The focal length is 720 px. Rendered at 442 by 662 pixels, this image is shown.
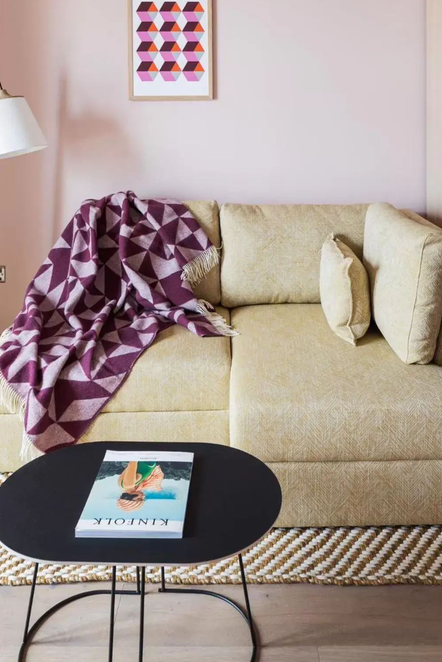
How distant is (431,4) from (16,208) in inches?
82.8

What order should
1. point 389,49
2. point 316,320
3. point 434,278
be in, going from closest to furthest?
point 434,278, point 316,320, point 389,49

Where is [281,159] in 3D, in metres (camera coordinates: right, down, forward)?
(0.28, -0.80, 3.29)

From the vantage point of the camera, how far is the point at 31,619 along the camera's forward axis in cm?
175

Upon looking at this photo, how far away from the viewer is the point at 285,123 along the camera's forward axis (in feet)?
10.7

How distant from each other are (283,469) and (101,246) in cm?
127

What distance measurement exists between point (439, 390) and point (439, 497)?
30 cm

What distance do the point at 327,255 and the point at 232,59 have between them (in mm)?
1157

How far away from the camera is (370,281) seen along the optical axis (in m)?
2.58

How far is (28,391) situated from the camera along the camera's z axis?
227 centimetres

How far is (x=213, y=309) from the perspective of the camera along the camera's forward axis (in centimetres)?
287

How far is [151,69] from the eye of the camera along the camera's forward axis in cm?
321

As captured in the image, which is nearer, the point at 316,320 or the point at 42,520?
the point at 42,520

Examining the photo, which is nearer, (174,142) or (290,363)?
(290,363)

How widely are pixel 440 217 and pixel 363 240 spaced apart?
462 millimetres

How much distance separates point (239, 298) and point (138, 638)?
1.57m

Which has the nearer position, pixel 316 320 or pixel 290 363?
pixel 290 363

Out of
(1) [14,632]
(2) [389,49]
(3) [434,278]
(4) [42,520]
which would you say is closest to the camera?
(4) [42,520]

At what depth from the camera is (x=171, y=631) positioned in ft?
5.58

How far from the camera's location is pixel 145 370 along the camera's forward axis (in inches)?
90.9

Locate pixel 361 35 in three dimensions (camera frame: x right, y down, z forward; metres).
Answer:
(0.64, -1.34, 3.18)

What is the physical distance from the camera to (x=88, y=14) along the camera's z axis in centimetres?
321

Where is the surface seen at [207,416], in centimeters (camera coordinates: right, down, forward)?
(-4, 27, 230)
